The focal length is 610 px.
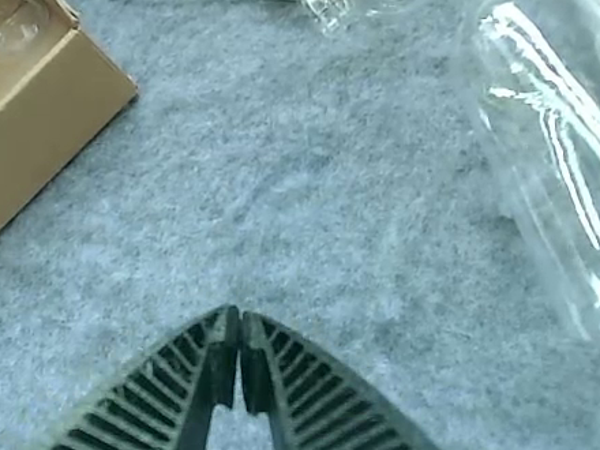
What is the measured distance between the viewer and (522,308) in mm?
163

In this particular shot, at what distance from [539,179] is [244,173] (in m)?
0.100

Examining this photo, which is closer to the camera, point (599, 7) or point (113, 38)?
point (599, 7)

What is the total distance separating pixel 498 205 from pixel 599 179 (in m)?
0.027

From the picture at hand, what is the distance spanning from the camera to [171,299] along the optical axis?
21.2cm

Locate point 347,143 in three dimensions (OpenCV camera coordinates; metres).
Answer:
(0.016, -0.028, 0.210)

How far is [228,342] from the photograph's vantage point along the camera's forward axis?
0.118 metres

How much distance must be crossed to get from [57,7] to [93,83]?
48 millimetres

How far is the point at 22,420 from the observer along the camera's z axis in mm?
215

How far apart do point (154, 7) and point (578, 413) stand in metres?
0.250

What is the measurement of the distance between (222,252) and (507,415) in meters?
0.103

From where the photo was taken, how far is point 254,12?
0.261 m

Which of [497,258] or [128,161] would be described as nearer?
[497,258]

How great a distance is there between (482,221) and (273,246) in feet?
0.220

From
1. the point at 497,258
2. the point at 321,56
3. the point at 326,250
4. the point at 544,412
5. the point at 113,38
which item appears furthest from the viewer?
the point at 113,38

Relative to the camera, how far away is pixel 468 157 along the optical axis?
188 millimetres

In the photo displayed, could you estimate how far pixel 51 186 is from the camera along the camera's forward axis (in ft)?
0.873

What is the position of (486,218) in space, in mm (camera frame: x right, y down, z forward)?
(53, -2, 177)

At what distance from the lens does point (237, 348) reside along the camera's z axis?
12.4 cm

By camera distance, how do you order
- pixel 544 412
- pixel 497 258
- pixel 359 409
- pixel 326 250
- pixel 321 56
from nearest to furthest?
pixel 359 409
pixel 544 412
pixel 497 258
pixel 326 250
pixel 321 56

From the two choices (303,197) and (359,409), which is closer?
(359,409)

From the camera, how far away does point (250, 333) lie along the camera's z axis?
0.398 feet

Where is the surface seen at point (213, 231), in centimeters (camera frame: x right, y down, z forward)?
(-3.1, 0.2, 21.7)
